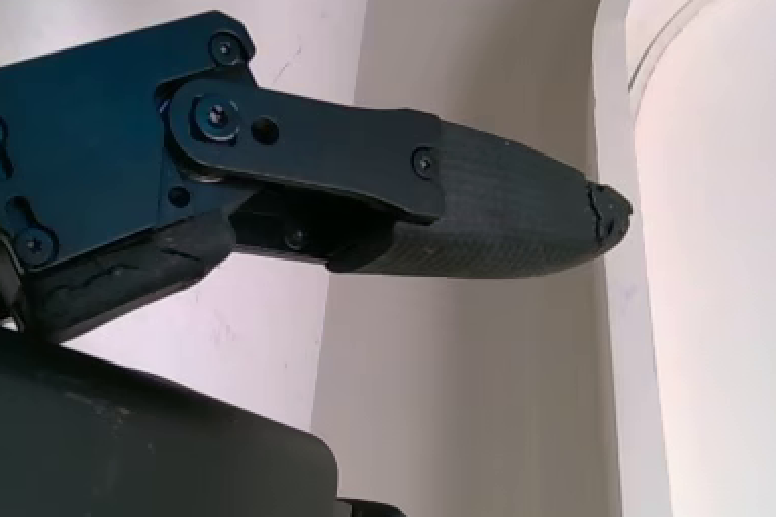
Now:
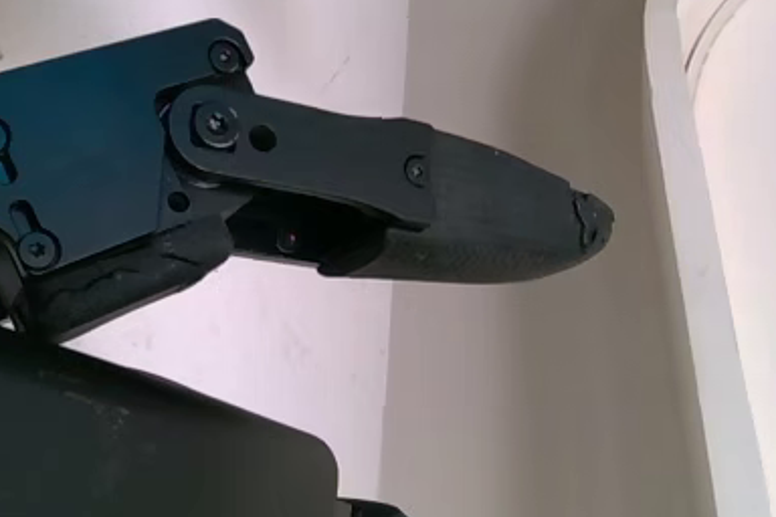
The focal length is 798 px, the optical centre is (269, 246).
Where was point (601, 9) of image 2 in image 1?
[555, 16]
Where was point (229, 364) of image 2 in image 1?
[156, 348]
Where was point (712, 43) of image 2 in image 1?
[657, 59]
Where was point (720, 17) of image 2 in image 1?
[667, 33]
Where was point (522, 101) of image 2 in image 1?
[473, 102]
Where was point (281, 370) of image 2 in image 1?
[210, 355]
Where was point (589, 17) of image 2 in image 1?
[543, 23]
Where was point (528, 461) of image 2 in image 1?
[451, 454]
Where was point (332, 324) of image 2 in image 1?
[266, 311]
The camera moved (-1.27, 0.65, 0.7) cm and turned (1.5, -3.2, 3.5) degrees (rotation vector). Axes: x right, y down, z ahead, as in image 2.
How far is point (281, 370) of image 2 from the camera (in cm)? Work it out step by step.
In image 1: (210, 355)
Lens distortion: small
Corrected for the turn = (210, 355) rotated by (-1.5, 3.2, -3.5) degrees = (262, 378)
Disparity in x = 262 - 281 = -19 px
Pixels from centre = 262 - 269 = -7 px
Depth = (focal length * move right - pixels from centre * move ahead) / disparity = (798 * (-1.27) - (-7) * 0.7) / (-19) = (-1013.46 - (-4.9)) / (-19) = -1008.56 / (-19) = 53.1 cm
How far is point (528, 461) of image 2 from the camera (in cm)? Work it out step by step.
In image 1: (451, 454)
Lens distortion: small
Corrected for the turn = (451, 454) rotated by (-1.5, 3.2, -3.5) degrees = (513, 467)
Disparity in x = 513 - 528 = -15 px
Pixels from centre = 513 - 269 = 244 px
Depth = (focal length * move right - pixels from centre * move ahead) / disparity = (798 * (-1.27) - 244 * 0.7) / (-15) = (-1013.46 - 170.8) / (-15) = -1184.26 / (-15) = 79.0 cm
